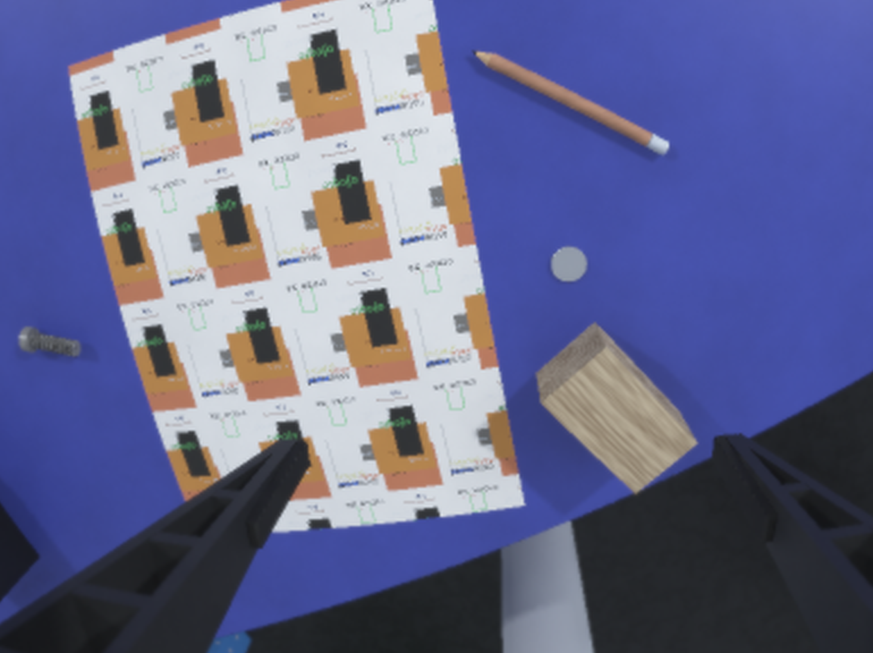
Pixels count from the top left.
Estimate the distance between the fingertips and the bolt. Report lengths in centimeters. 35.4 cm
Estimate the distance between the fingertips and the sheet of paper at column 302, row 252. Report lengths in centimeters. 25.1 cm
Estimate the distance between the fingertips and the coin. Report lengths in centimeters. 23.0 cm
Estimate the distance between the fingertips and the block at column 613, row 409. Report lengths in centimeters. 21.3 cm
